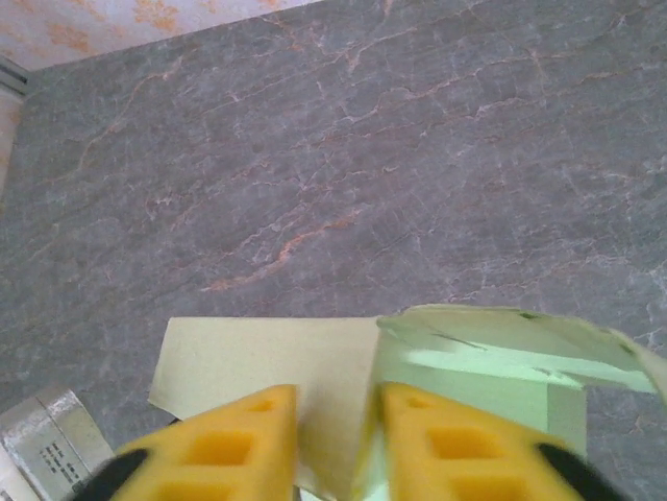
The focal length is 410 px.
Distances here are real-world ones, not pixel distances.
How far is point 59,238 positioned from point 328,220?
0.361m

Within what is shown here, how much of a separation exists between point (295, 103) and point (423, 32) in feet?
0.468

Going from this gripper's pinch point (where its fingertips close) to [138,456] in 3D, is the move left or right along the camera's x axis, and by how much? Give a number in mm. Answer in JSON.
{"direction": "left", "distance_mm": 31}

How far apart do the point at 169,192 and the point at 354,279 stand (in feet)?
0.796

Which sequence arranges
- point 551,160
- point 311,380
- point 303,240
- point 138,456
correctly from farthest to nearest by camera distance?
point 303,240 → point 551,160 → point 311,380 → point 138,456

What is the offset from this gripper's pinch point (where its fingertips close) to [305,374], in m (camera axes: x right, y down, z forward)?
(-0.008, -0.003, 0.009)

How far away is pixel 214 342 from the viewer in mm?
154

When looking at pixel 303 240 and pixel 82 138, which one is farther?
pixel 82 138

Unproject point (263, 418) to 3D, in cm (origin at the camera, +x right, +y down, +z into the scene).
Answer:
(-1.4, 3.1, 7.4)

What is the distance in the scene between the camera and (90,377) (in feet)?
1.455

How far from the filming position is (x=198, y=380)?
15.3 centimetres

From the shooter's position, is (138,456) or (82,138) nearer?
(138,456)

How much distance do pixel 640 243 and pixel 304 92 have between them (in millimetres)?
326

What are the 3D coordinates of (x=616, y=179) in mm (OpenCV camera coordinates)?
(212, -52, 307)

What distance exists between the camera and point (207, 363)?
0.152 meters

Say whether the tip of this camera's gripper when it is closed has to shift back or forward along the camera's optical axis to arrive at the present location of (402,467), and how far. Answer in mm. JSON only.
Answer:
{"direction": "back", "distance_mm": 27}

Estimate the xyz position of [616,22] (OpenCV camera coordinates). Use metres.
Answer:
(0.228, -0.183, 0.330)

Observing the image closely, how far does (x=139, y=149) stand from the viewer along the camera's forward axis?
488 millimetres

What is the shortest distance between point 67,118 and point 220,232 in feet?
1.043

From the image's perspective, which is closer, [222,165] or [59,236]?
[222,165]

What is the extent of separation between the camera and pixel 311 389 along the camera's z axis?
9.9cm

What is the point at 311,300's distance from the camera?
373 mm

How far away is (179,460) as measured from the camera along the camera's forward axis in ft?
0.207

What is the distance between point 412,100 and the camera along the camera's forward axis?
0.378 metres

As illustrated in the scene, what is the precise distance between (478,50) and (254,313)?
31.9 centimetres

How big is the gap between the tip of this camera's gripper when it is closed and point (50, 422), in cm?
11.5

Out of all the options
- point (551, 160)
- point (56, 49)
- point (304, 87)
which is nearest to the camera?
point (551, 160)
